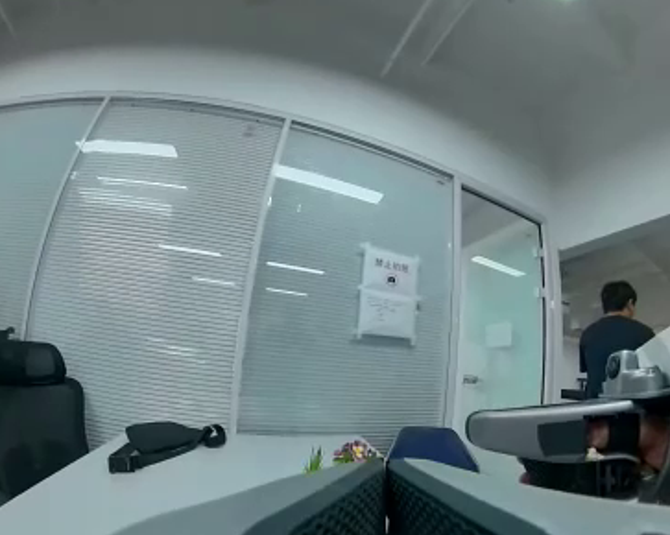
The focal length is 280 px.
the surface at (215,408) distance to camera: 105.3 cm.
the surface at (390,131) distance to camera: 169.1 cm.
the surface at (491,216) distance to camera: 179.3 cm.
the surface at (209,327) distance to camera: 115.1 cm.
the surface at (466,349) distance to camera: 144.1 cm.
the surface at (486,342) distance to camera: 149.8 cm.
